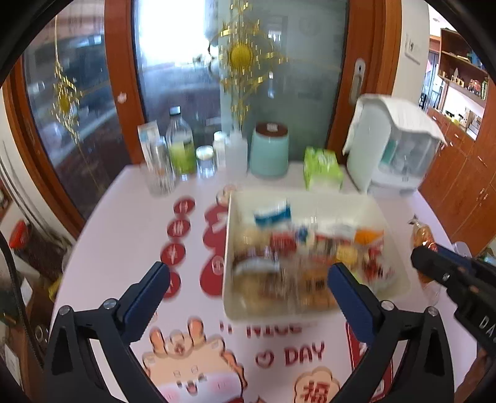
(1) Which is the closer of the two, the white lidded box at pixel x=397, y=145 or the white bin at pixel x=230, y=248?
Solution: The white bin.
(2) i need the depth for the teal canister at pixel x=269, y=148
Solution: 46.5 centimetres.
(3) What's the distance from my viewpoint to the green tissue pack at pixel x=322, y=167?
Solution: 45.9 centimetres.
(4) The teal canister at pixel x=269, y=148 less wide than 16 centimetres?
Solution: Yes.
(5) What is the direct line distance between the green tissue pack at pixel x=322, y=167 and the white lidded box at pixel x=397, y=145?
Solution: 23.8 centimetres.
